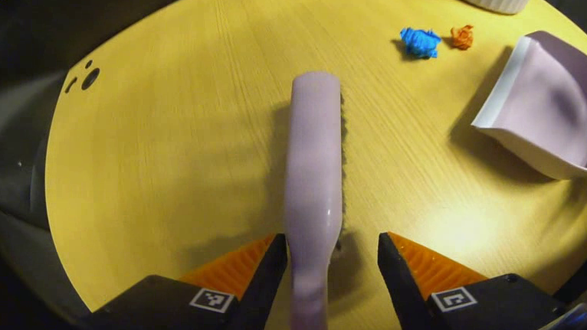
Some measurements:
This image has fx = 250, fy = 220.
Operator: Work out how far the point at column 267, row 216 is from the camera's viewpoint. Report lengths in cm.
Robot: around 18.9 cm
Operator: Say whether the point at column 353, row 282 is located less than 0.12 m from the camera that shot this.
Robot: nope
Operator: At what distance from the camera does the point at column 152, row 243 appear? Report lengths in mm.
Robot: around 202 mm
